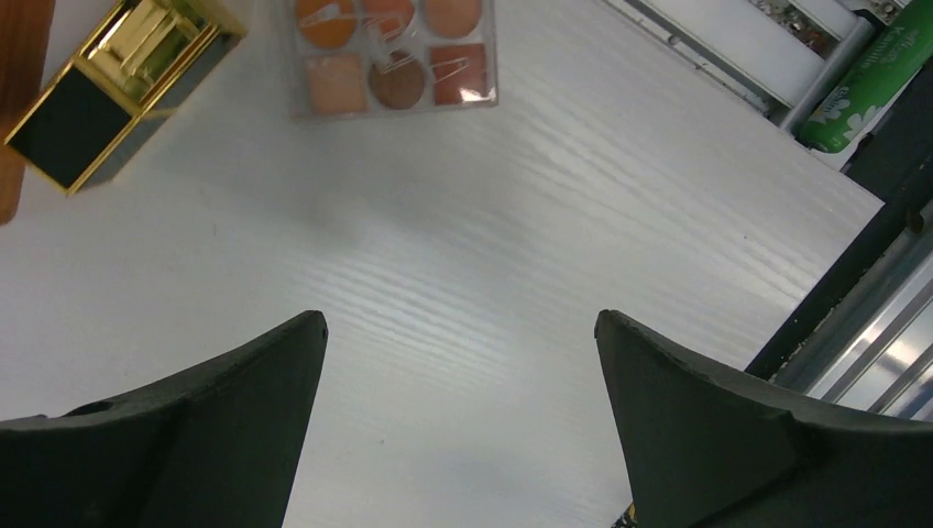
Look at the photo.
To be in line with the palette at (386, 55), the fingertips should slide 2.4 centimeters left.
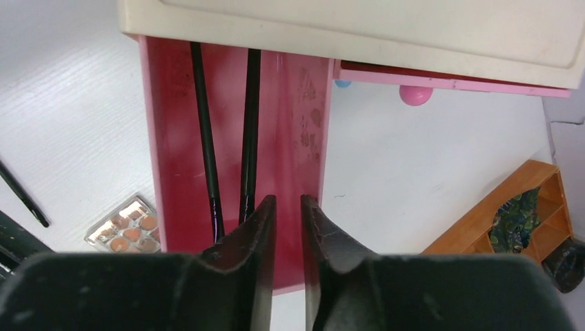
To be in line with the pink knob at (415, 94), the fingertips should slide 7.5 centimeters right.
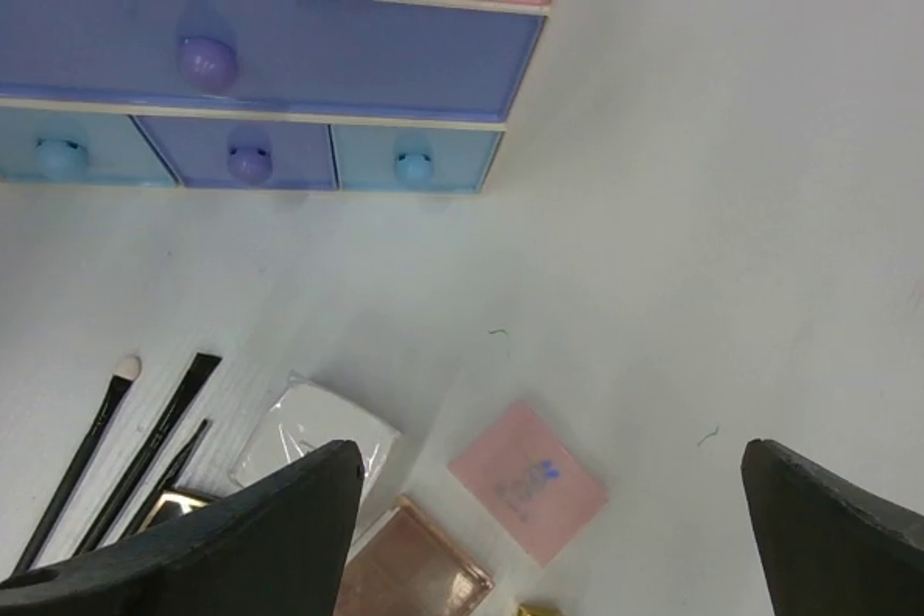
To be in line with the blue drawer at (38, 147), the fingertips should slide 21.6 centimeters left.
